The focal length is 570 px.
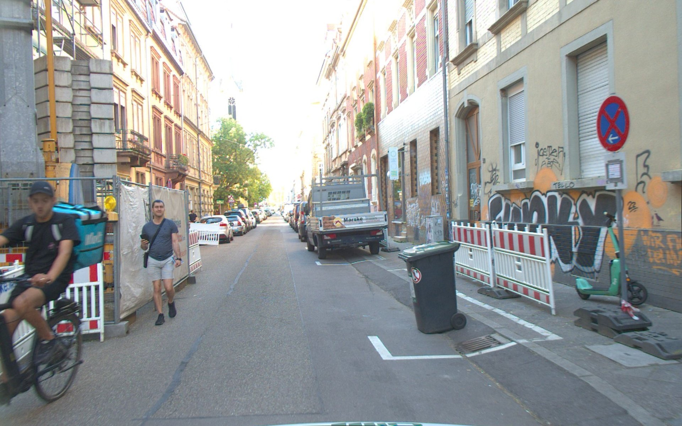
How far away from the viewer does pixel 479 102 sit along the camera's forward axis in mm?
14159

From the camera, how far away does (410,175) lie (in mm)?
21758

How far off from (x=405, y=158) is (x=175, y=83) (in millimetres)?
23975

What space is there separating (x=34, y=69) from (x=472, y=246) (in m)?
7.94

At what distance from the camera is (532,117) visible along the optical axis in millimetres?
11220

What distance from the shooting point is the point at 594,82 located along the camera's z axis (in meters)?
9.42

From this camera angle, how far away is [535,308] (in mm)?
7728

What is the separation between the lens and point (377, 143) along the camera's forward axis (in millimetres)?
28486

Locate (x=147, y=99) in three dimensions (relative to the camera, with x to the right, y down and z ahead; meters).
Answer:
(-10.94, -5.75, 31.60)

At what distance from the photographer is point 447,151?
16.6 metres

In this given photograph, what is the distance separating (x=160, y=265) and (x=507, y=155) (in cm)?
793

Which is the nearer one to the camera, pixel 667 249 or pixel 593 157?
pixel 667 249

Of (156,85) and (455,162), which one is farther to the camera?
(156,85)

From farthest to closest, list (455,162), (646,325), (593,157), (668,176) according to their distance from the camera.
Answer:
1. (455,162)
2. (593,157)
3. (668,176)
4. (646,325)

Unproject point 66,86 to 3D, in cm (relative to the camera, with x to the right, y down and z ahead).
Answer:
(-543, -228, 1111)

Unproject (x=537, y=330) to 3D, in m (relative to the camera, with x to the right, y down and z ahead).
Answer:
(2.14, 1.29, 6.42)

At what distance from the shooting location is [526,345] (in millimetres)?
5974

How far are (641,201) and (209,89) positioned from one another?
5738 cm

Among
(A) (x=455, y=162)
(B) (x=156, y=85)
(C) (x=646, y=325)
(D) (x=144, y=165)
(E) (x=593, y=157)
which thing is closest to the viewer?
(C) (x=646, y=325)

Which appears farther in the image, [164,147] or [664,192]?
[164,147]

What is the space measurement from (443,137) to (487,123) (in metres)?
3.68

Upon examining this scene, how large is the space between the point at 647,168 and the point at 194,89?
4567 cm

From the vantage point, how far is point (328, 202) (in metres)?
19.0
